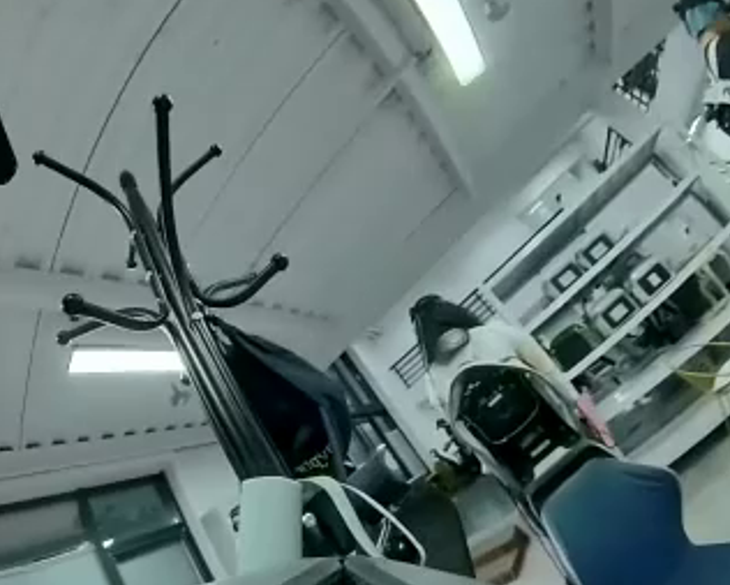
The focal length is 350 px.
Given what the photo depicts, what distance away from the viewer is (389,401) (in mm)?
6669

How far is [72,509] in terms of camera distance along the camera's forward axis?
84.52 inches

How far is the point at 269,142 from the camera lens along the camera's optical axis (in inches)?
77.11

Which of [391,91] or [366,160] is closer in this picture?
[391,91]

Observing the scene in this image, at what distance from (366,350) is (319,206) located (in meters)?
4.805

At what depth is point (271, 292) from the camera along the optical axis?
9.315ft

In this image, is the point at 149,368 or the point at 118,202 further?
the point at 149,368

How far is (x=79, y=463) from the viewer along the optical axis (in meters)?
2.255

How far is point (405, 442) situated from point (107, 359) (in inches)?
232.99

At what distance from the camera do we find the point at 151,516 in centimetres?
263.1

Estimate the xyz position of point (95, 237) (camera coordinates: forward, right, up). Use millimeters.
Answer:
(1609, -1403, 366)

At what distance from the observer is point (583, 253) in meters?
2.433

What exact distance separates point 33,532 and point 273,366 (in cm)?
354.9

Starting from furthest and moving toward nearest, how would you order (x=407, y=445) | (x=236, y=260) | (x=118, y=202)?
(x=407, y=445), (x=236, y=260), (x=118, y=202)

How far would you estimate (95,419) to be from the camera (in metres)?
2.387

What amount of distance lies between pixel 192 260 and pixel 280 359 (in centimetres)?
206.5

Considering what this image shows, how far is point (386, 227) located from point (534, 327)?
5.002 ft

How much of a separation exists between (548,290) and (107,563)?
4337mm

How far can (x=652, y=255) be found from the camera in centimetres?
217.2

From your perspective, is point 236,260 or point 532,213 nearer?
point 236,260

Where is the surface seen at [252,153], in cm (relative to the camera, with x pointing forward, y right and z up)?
(194.4, -61.4, 80.1)

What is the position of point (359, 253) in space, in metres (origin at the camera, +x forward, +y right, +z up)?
(3.206, -0.051, 0.355)

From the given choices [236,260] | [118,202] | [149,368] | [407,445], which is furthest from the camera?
[407,445]
